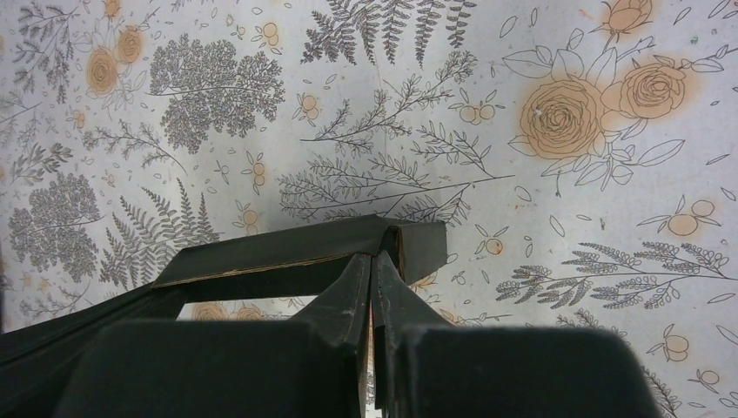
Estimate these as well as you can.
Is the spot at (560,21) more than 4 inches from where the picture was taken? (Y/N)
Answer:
Y
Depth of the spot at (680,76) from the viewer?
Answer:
Approximately 6.9 inches.
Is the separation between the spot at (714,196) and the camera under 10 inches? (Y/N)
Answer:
Y
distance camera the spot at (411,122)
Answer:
Around 8.9 inches.
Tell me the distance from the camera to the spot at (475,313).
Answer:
Somewhere near 8.8 inches.
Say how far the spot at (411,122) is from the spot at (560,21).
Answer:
I get 3.6 inches.
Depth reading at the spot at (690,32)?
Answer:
Somewhere near 6.8 inches.
